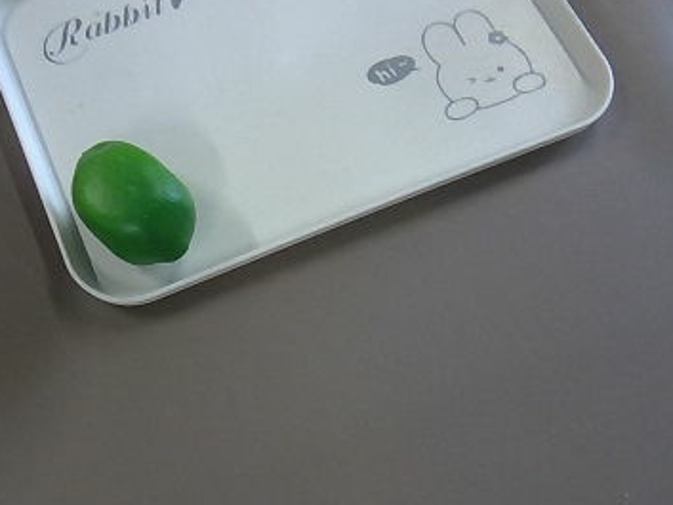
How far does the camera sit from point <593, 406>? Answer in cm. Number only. 43.0
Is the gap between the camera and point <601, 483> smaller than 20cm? No
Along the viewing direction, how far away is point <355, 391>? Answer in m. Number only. 0.426
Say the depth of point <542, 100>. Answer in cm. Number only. 50.2
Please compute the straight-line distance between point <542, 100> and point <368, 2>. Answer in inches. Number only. 4.5
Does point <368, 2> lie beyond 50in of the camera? No
